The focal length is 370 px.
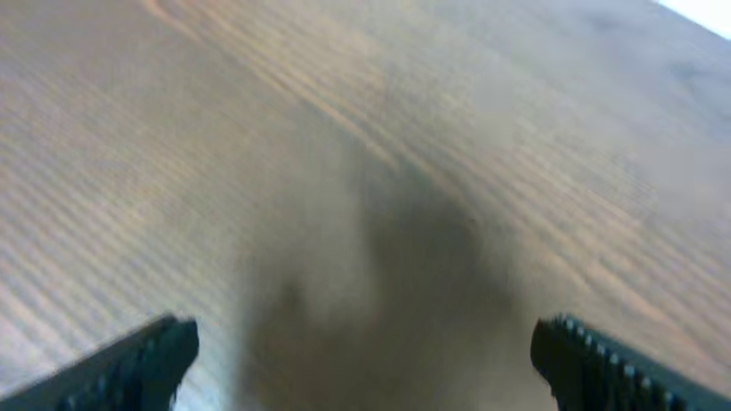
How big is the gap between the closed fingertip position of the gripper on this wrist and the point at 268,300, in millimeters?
100

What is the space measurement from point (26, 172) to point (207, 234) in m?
0.097

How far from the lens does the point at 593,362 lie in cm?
7.5

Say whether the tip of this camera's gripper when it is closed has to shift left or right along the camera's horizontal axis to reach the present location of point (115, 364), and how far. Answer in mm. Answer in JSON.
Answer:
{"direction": "left", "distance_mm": 45}

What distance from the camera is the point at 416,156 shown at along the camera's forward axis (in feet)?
0.775

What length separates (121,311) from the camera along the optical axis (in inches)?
6.60

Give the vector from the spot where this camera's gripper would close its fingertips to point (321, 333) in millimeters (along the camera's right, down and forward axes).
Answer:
(-22, 28, 84)

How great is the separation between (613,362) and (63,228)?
22.4 centimetres

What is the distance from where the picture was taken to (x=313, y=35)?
0.267m

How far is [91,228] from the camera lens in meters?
0.181

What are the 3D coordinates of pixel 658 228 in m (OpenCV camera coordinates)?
(0.195, 0.015, 0.247)

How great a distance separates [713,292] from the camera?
0.761 feet

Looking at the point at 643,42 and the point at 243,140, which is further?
the point at 643,42

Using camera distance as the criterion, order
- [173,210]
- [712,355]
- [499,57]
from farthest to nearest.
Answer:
[499,57]
[712,355]
[173,210]

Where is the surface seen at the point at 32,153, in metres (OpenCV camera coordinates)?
(-0.176, -0.028, 0.192)

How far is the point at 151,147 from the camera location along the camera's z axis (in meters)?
0.205

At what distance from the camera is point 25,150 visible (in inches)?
7.55

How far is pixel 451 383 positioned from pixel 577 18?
34.2cm

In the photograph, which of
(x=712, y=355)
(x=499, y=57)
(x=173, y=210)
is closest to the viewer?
(x=173, y=210)

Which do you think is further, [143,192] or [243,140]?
[243,140]

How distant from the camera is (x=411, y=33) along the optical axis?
0.287m

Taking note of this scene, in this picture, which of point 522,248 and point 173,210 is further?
point 522,248

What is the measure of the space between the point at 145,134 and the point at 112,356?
175 millimetres

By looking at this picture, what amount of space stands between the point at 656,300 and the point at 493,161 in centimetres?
12.8

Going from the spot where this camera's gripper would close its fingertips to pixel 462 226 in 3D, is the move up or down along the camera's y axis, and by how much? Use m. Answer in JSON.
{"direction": "up", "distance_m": 0.022}

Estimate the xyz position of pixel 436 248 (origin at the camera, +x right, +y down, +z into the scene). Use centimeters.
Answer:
(3.9, 2.4, 21.1)

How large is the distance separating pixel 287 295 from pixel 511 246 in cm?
13.2
